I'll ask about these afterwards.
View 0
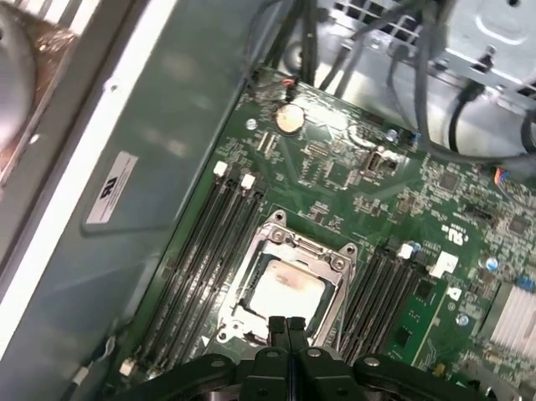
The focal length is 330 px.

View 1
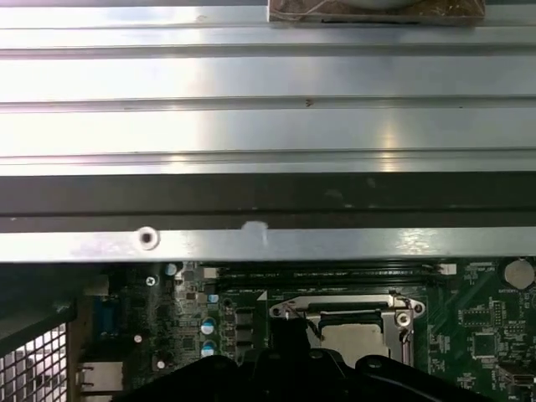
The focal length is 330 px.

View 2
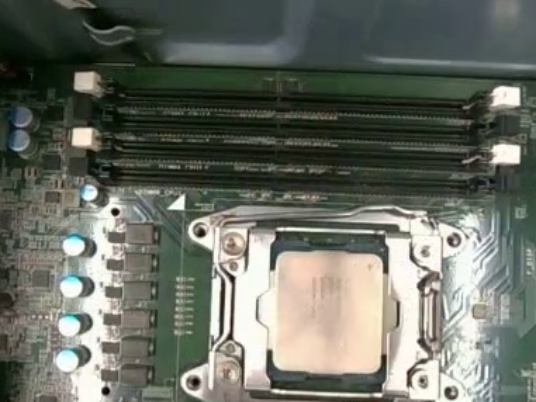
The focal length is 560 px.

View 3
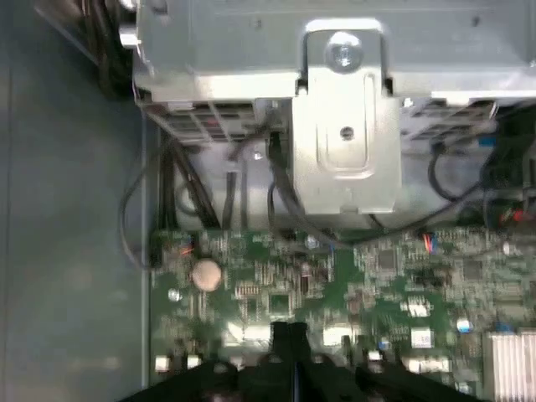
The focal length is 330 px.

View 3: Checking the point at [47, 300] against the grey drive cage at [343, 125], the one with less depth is the point at [47, 300].
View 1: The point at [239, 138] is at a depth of 246 mm.
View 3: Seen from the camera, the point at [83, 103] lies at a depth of 152 mm.
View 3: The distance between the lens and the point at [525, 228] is 222 mm.
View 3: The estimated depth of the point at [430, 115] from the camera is 179 mm.
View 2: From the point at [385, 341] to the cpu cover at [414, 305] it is 16 mm.
